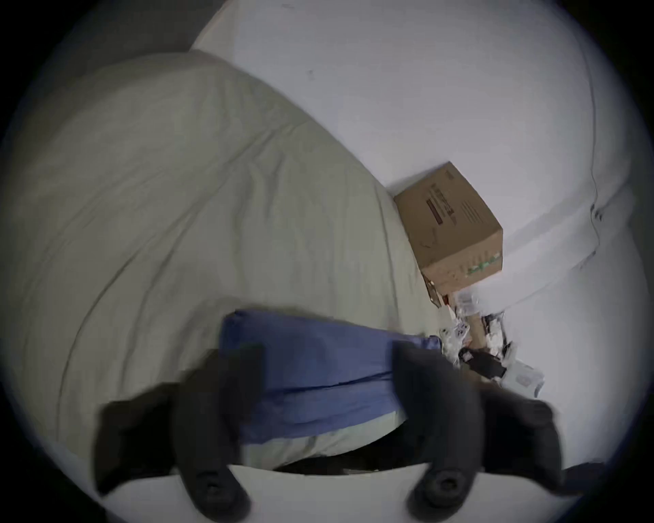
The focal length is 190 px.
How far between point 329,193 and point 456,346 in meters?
0.933

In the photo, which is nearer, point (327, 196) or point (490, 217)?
point (327, 196)

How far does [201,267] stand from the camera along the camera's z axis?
6.78 inches

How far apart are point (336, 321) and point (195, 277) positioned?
0.675ft

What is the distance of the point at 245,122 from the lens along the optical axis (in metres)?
0.343

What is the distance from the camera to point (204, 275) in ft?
0.564

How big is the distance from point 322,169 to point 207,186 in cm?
38.6

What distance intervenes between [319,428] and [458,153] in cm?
146.9

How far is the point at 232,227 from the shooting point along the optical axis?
22.2cm

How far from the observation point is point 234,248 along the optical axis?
0.214 meters

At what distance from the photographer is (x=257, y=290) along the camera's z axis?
0.698 feet

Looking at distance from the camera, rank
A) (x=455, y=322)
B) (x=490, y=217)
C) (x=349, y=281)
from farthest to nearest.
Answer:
(x=455, y=322) → (x=490, y=217) → (x=349, y=281)

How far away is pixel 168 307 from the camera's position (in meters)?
0.131

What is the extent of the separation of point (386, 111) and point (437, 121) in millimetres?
322

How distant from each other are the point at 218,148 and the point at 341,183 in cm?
41.0

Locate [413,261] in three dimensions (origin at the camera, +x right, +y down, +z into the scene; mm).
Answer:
(419, -6, 886)

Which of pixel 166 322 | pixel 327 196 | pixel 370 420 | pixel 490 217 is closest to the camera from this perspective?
pixel 166 322

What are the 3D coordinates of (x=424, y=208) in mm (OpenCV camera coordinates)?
(591, -329, 1059)

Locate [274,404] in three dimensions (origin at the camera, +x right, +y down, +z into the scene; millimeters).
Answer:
(-52, 142, 155)

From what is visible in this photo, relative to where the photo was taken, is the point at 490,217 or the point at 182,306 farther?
the point at 490,217

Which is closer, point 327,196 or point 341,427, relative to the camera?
point 341,427

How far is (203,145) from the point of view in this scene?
0.230 metres

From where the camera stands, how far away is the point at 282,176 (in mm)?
352
